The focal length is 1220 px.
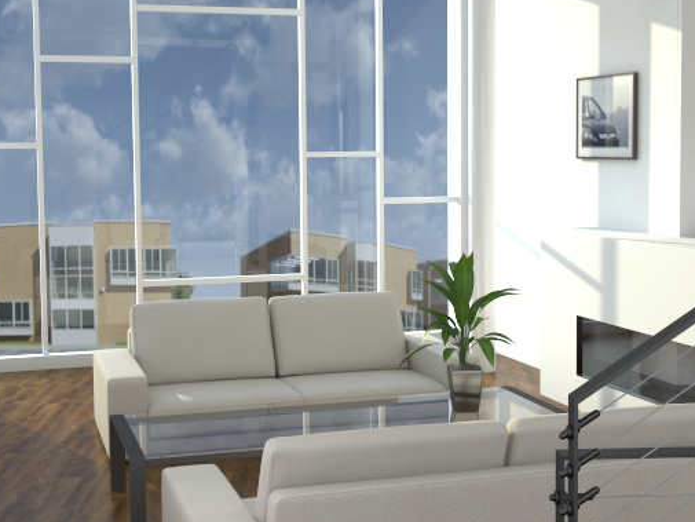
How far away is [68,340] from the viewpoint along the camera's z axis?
23.4 ft

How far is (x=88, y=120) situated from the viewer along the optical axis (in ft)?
23.2

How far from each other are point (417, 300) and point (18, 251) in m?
2.47

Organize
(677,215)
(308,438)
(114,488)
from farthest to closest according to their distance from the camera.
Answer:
(677,215), (114,488), (308,438)

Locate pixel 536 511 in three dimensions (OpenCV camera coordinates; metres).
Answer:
(0.48, 0.63, 3.08)

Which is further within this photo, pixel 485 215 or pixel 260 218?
pixel 260 218

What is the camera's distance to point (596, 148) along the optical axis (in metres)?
6.12

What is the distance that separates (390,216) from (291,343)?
221cm

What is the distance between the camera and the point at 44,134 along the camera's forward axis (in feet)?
23.0

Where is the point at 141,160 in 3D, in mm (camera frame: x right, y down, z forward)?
(-1209, -590, 7176)

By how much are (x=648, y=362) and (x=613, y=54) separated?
64.3 inches

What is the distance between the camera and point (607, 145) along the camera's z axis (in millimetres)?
6016

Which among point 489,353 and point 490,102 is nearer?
point 489,353

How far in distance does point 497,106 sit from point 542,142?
641 mm

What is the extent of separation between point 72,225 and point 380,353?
2.31 metres

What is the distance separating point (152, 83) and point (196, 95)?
267 millimetres

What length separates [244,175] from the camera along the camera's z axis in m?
7.37

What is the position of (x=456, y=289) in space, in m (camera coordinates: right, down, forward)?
(0.40, 0.11, 4.47)

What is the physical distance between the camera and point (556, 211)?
21.7 ft

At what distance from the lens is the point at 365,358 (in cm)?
568

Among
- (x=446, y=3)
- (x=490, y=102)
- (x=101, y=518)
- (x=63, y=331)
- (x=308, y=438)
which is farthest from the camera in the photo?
(x=446, y=3)

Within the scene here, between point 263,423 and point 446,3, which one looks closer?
point 263,423

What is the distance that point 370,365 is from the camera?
569 cm
